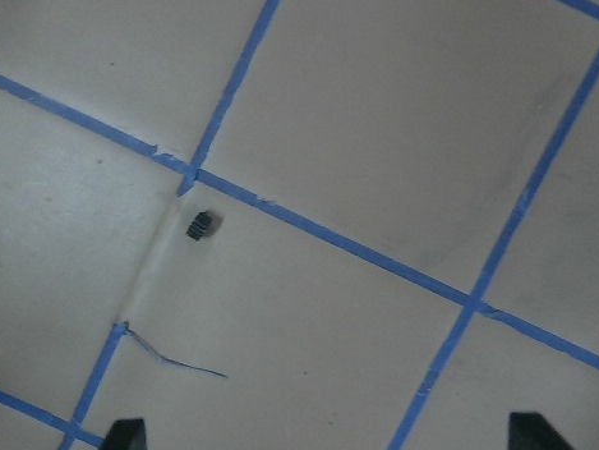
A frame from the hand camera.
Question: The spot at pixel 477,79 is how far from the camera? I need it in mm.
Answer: 453mm from the camera.

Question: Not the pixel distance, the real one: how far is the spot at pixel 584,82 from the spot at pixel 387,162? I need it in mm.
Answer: Approximately 160mm.

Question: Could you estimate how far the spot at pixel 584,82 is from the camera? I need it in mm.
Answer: Maybe 453mm.

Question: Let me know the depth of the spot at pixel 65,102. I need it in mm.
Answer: Depth: 458mm.

